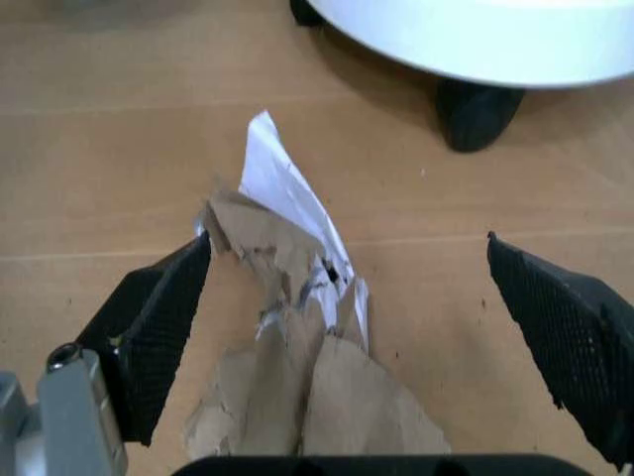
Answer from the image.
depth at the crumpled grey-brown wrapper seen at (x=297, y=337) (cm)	19
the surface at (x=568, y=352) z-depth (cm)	9
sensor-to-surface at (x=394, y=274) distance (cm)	25
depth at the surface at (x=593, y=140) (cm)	31
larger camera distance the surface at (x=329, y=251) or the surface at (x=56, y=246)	surface at (x=56, y=246)
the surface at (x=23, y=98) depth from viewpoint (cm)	38
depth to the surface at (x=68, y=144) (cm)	34
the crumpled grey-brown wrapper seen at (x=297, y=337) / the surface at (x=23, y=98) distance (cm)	42
